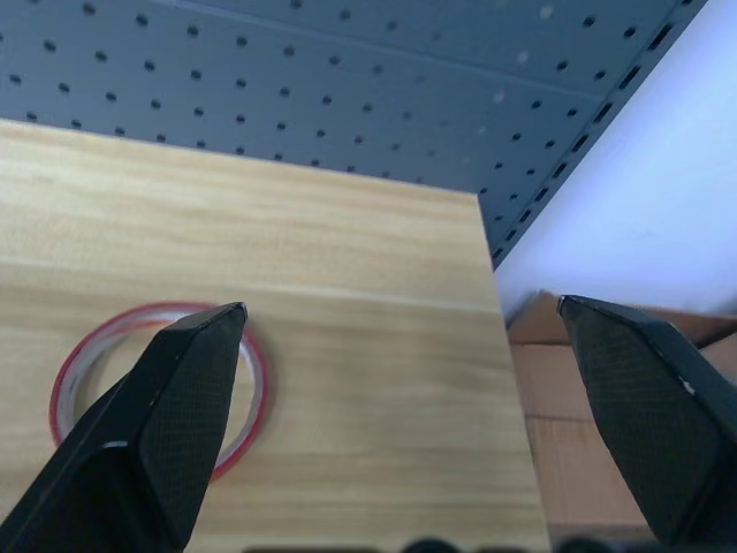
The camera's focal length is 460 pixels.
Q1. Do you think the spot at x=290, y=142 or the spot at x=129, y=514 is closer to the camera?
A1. spot at x=129, y=514

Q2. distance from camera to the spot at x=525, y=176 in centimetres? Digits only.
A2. 30.7

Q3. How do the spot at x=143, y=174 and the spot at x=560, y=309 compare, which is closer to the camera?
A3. spot at x=560, y=309

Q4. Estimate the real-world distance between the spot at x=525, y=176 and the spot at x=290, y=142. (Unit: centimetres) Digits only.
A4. 15.8

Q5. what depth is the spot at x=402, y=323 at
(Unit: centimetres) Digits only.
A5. 25.7

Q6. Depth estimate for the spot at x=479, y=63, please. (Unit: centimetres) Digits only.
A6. 23.6

